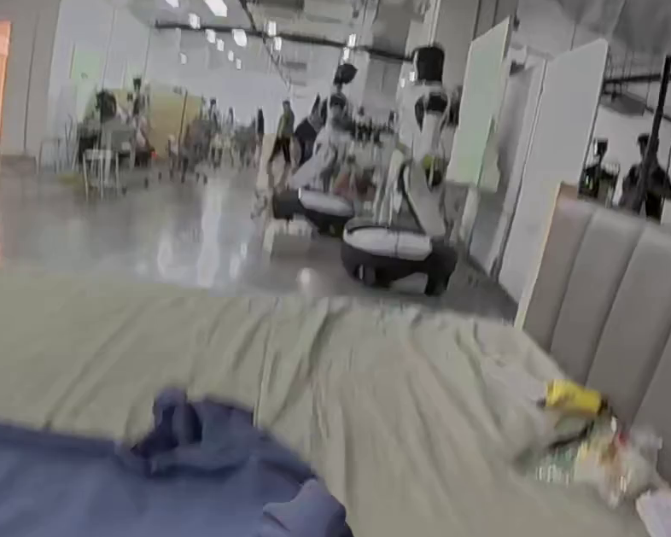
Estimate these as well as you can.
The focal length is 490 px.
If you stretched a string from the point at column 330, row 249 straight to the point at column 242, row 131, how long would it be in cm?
372cm
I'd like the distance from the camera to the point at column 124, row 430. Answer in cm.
50cm
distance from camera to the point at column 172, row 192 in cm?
534cm
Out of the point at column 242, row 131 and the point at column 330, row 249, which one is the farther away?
The point at column 242, row 131
